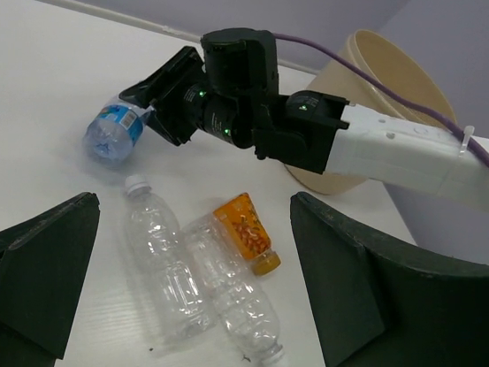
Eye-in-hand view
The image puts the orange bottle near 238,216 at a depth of 49.6 centimetres.
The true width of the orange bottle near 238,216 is 4.4 centimetres.
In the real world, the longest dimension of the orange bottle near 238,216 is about 11.4 centimetres.
